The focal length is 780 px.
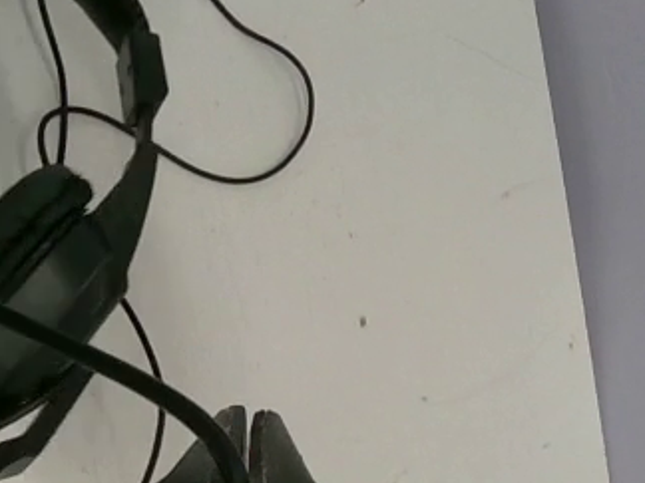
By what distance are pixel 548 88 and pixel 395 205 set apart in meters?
0.184

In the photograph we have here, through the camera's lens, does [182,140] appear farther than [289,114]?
No

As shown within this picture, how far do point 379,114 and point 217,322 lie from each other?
7.10 inches

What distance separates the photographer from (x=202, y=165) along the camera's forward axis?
448 mm

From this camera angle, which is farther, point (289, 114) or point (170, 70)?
point (289, 114)

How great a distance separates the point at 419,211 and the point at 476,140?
7.8 cm

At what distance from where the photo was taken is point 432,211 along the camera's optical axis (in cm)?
54.4

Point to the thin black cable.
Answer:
(158, 386)

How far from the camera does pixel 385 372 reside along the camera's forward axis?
0.507 m

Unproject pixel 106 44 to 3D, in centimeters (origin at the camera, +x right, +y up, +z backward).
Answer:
(-11.5, 10.4, -42.3)

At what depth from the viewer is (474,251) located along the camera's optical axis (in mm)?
563

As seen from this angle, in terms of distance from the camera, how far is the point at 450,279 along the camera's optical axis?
548 millimetres

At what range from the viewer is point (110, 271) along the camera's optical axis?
0.242 m

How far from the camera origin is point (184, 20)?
1.480 feet

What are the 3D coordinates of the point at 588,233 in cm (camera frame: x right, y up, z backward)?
(20.7, 0.5, -62.4)

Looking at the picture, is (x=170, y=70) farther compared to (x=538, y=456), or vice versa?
(x=538, y=456)

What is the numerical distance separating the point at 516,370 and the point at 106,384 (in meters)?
0.313

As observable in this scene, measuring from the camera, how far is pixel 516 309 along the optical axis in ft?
1.912

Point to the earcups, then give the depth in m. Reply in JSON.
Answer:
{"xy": [12, 281], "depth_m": 0.223}
